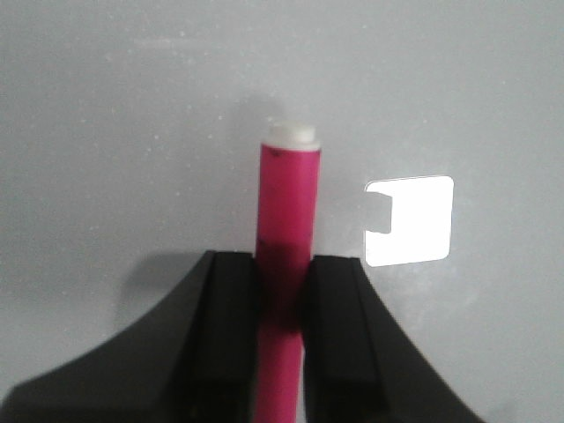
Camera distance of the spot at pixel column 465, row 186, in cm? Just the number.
14.8
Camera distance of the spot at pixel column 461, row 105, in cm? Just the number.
14.1
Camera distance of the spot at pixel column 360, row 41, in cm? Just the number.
13.2
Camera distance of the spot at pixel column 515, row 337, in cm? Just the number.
16.8
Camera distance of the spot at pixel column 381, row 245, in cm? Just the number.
15.0
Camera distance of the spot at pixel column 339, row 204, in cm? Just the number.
14.4
